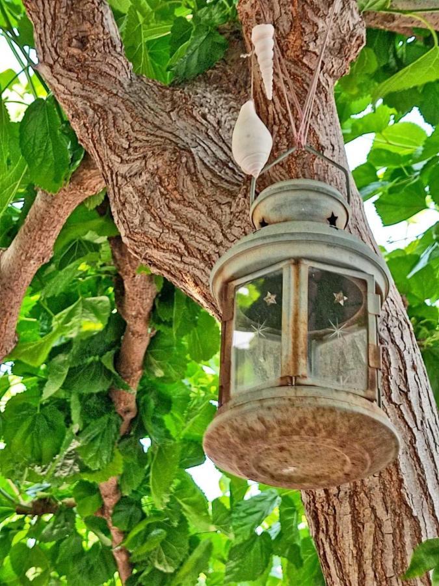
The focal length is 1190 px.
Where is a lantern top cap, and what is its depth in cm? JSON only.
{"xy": [300, 204], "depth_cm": 93.0}
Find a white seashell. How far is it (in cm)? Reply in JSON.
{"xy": [251, 140], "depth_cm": 95.4}
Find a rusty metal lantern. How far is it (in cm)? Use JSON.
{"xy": [300, 345], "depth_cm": 83.8}
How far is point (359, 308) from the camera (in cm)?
89.4
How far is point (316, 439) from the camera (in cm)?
83.8
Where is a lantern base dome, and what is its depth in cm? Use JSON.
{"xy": [301, 437], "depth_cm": 83.7}
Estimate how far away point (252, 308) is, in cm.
89.9
